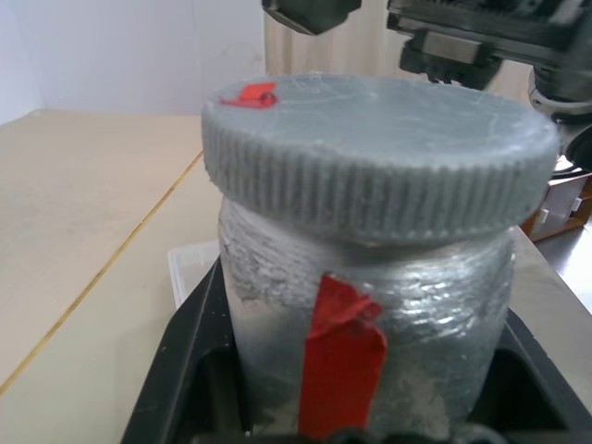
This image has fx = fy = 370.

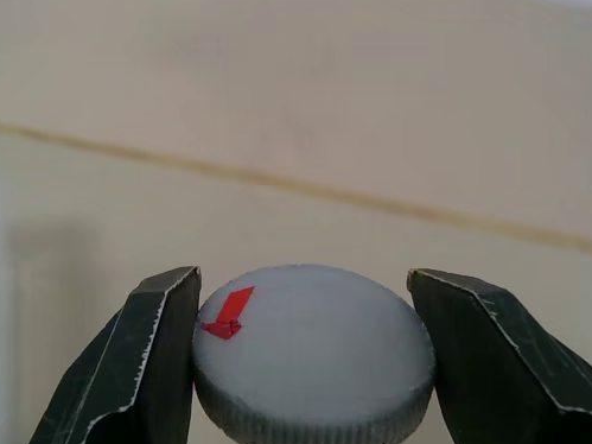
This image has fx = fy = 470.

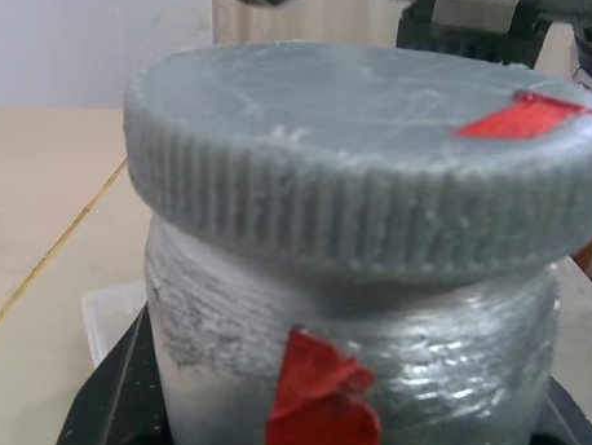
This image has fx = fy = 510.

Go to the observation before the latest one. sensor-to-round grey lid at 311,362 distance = 3.1 inches.
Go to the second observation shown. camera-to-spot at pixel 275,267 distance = 4.0 inches.
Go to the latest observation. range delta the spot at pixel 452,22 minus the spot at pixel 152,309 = 1.7 inches.
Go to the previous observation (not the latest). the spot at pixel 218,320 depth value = 3.5 inches.
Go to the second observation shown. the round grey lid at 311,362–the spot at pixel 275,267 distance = 1.1 inches.
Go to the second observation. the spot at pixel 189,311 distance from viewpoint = 3.5 inches.
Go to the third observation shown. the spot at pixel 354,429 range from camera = 2.2 inches.
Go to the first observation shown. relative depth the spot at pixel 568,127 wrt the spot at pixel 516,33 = 8.3 inches.
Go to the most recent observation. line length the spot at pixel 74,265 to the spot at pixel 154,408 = 11.4 inches.
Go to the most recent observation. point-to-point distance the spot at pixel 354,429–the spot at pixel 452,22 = 3.2 inches.
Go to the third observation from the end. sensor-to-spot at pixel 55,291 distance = 10.3 inches.
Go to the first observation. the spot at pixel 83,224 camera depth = 13.3 inches.
